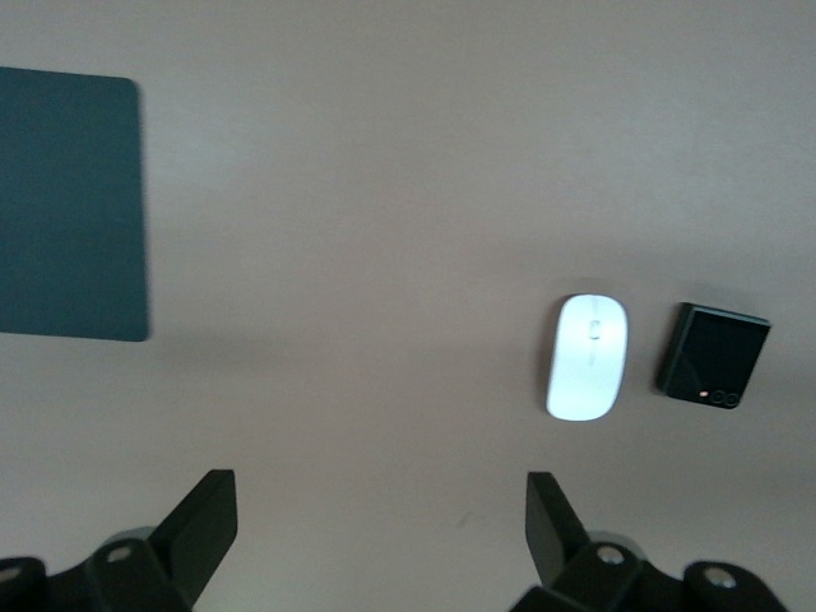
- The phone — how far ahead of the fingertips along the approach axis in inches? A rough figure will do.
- Roughly 10 inches ahead of the tips.
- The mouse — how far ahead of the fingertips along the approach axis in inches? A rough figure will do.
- Roughly 9 inches ahead of the tips.
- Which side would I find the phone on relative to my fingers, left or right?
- Right!
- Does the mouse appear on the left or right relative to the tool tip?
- right
